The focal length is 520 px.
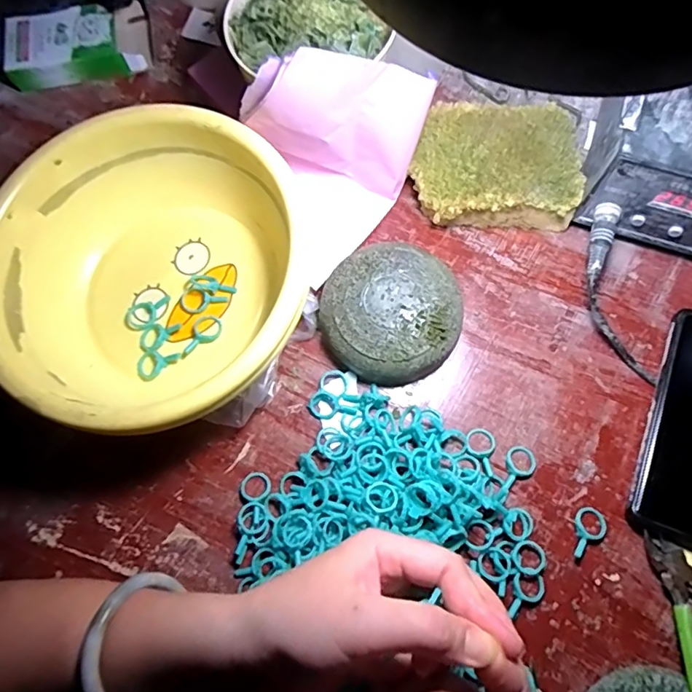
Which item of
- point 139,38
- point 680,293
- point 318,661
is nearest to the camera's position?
point 318,661

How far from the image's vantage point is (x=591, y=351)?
1.307ft

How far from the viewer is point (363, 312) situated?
378mm

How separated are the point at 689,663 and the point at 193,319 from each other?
404 mm

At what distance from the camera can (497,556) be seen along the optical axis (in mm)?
356

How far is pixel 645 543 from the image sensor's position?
1.171 feet

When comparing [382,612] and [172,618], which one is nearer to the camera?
[382,612]

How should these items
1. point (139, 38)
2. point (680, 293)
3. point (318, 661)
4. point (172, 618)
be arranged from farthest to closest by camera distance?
point (139, 38) → point (680, 293) → point (172, 618) → point (318, 661)

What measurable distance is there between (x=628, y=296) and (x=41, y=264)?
0.452m

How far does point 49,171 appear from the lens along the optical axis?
375 mm

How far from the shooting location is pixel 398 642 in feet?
0.718

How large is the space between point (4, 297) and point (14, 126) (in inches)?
8.35

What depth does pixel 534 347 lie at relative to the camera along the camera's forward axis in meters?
0.402

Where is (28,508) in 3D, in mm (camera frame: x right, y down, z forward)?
(-238, 122, 389)

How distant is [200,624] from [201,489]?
15.1 centimetres

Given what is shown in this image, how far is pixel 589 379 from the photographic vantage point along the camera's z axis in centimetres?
39.3

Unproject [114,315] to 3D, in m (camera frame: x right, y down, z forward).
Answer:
(-0.184, -0.024, 0.412)

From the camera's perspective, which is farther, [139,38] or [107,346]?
[139,38]

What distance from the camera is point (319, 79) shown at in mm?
318

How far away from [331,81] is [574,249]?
23.4cm

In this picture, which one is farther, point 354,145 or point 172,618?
point 354,145

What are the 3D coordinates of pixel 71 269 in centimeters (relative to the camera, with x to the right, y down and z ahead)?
(-21.6, -6.0, 40.8)

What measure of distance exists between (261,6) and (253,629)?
36.1 cm
